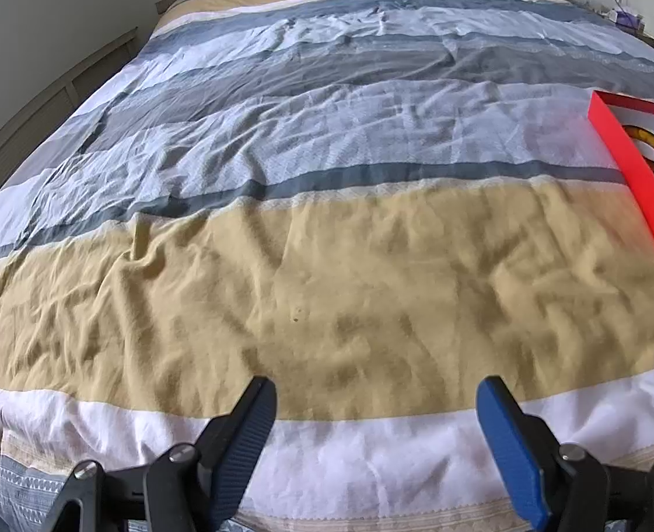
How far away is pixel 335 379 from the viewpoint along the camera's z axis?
176mm

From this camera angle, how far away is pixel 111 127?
0.519 meters

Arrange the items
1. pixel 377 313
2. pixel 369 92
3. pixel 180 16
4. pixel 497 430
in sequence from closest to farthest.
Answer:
pixel 497 430, pixel 377 313, pixel 369 92, pixel 180 16

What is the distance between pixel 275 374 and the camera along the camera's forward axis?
0.599 ft

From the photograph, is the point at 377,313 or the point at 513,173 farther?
the point at 513,173

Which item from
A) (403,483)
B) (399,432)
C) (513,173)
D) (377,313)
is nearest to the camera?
(403,483)

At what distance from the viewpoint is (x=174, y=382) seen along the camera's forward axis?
19.3cm

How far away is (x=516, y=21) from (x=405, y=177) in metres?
0.713

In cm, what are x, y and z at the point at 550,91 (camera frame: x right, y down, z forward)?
(26.7, -22.4, 34.5)

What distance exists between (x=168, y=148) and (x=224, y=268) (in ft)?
0.756

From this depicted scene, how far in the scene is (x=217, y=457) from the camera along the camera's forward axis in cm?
7.2

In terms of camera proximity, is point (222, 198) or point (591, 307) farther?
point (222, 198)

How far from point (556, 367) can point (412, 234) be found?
0.122 metres

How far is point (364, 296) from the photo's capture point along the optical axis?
0.201 metres

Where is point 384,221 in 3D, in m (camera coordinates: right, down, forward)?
(0.039, -0.030, 0.242)

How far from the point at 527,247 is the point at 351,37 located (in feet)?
1.825

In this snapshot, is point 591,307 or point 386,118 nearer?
point 591,307

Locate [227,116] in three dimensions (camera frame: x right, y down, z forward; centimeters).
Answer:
(-12.8, -18.6, 41.1)

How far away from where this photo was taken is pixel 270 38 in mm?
663

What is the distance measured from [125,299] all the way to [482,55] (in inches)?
21.81

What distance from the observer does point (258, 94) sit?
438 millimetres

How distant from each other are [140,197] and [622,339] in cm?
42.0

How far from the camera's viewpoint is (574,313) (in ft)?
0.559
